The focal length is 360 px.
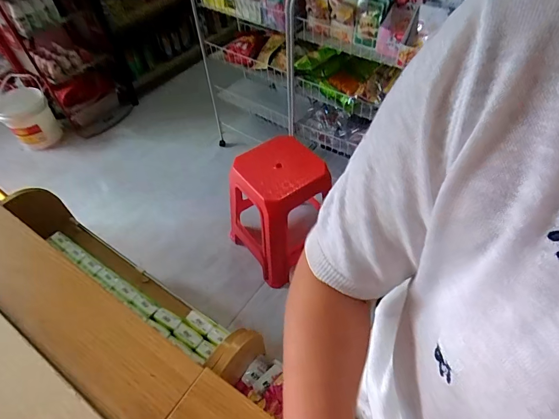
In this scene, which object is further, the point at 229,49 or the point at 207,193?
the point at 207,193

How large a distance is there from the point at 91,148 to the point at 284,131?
103.3 centimetres

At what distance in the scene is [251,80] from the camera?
1.93m

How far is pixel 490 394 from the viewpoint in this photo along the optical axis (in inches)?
8.06

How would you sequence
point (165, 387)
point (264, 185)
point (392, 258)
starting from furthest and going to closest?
1. point (264, 185)
2. point (165, 387)
3. point (392, 258)

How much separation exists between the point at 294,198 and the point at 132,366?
0.83m

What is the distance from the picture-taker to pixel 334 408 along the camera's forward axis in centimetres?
30.3

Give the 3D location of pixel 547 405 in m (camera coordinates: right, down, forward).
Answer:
(0.136, 0.100, 0.182)

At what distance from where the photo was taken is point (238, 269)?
1517 mm

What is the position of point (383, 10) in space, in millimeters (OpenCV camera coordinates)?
(341, -651, 1176)

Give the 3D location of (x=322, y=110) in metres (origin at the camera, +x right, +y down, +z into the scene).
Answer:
(0.197, -0.452, 1.637)

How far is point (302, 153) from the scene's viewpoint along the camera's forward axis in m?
1.32

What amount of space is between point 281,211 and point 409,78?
1027 millimetres

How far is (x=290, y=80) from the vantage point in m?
1.53

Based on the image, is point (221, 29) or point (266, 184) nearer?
point (266, 184)

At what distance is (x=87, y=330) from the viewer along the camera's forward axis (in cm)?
54.3

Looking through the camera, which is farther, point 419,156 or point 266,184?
point 266,184

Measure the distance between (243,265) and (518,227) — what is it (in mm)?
1395

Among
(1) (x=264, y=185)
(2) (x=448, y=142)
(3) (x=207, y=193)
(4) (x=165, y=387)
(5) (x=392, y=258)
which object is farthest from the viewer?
(3) (x=207, y=193)

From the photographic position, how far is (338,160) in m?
1.83

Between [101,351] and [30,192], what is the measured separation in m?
0.48

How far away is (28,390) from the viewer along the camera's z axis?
49.7 centimetres

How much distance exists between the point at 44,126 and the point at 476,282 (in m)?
2.51
